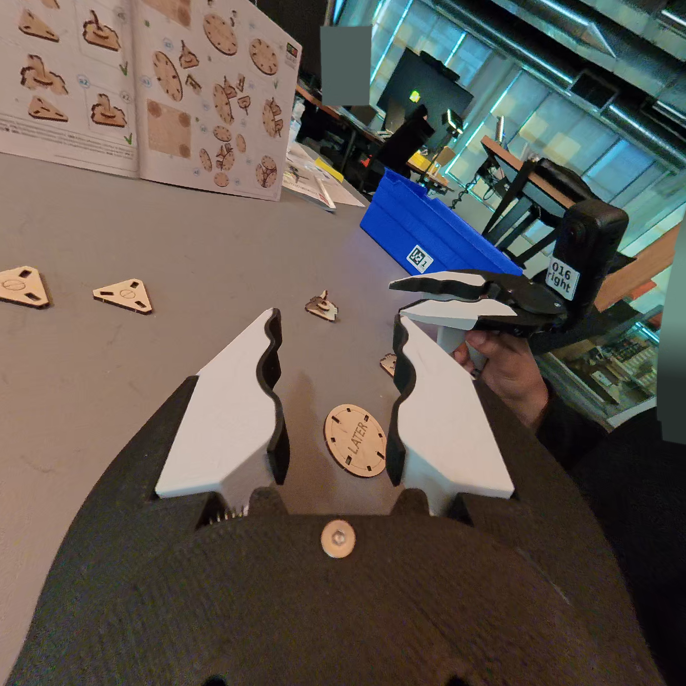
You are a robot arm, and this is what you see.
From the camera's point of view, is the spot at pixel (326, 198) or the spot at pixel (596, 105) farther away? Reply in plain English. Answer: Of the spot at pixel (596, 105) and the spot at pixel (326, 198), the camera is farther from the spot at pixel (596, 105).
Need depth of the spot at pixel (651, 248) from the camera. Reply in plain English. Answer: Seen from the camera, the spot at pixel (651, 248) lies at a depth of 206.5 cm.
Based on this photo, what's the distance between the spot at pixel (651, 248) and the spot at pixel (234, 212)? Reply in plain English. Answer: The real-world distance between the spot at pixel (651, 248) and the spot at pixel (234, 212) is approximately 296.0 cm.
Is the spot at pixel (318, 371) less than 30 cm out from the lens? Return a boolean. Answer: true
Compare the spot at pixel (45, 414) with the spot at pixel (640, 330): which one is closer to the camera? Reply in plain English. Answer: Comparing how far the spot at pixel (45, 414) and the spot at pixel (640, 330) are from the camera, the nearer is the spot at pixel (45, 414).
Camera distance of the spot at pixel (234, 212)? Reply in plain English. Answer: The camera depth at the spot at pixel (234, 212) is 32.3 cm.
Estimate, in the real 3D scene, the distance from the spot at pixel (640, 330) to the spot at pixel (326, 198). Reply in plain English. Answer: The estimated distance from the spot at pixel (326, 198) to the spot at pixel (640, 330) is 565.5 cm.
